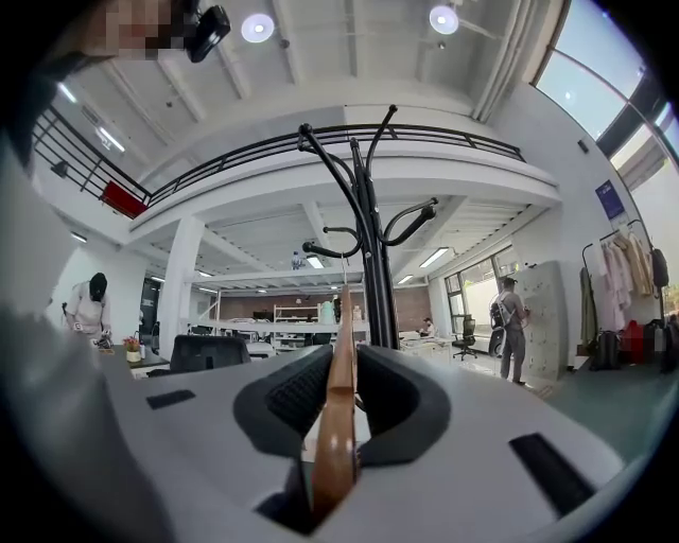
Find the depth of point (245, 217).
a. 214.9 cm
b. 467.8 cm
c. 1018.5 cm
a

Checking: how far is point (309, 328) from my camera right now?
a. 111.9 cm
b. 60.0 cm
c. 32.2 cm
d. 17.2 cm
a

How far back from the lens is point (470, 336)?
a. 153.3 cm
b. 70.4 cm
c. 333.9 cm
c

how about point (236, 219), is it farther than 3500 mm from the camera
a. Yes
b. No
b

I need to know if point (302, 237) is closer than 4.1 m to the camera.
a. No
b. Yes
b

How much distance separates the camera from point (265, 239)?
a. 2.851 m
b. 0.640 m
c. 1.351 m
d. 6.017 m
a

